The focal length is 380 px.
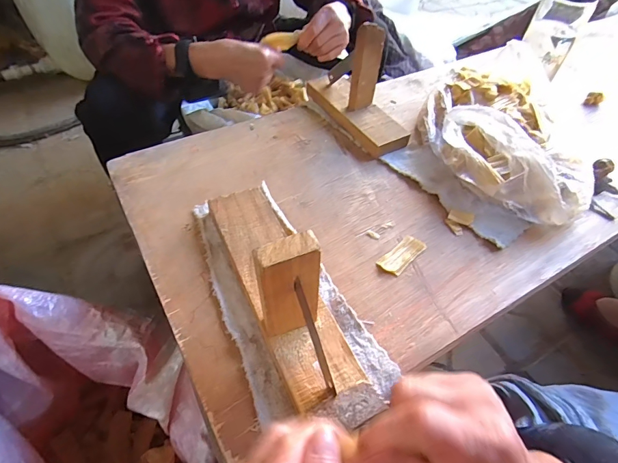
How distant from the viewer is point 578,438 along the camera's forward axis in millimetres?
335

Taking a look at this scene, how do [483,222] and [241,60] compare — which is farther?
[241,60]

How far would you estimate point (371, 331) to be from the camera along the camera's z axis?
34.5 cm

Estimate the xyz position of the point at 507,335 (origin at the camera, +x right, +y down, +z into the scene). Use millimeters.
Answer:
(432, 227, 832)

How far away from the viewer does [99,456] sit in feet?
1.689

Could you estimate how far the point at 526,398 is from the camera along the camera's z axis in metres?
0.584

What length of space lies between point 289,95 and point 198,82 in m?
0.155

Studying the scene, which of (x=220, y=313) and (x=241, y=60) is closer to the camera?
(x=220, y=313)

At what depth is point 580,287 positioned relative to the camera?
93.8 centimetres

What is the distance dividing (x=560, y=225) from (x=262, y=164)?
0.357m

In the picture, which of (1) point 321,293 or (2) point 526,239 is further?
(2) point 526,239

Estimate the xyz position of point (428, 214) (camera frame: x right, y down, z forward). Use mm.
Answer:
(139, -20, 443)

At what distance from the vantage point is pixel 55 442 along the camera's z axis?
0.506m

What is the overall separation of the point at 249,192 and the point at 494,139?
0.247 metres

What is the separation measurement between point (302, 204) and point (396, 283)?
141 mm

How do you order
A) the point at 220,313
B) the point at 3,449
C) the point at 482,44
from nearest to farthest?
the point at 220,313 < the point at 3,449 < the point at 482,44

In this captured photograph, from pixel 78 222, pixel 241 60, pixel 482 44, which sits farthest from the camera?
pixel 482 44

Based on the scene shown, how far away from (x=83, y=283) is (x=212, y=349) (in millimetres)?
672

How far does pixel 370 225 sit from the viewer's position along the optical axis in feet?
1.409

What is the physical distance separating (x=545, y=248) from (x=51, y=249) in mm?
1023

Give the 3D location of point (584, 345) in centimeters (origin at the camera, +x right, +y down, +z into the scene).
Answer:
(61.1, 25.4, 84.9)

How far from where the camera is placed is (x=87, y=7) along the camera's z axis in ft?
1.930

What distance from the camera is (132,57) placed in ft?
1.919
